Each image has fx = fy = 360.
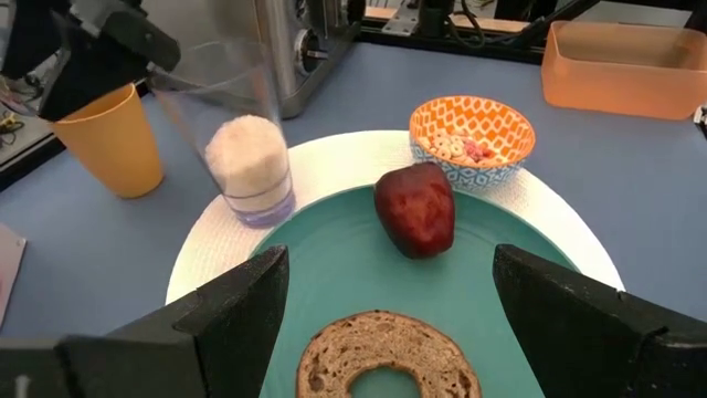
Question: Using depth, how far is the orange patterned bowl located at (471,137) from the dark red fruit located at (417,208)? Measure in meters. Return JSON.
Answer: {"answer_m": 0.186}

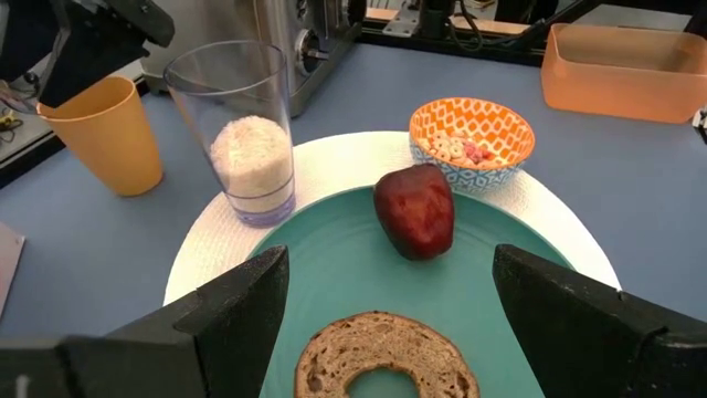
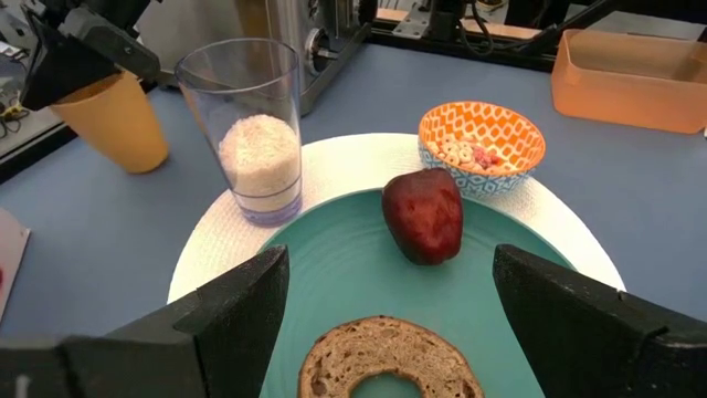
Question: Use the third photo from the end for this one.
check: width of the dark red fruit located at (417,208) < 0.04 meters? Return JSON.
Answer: {"answer": false}

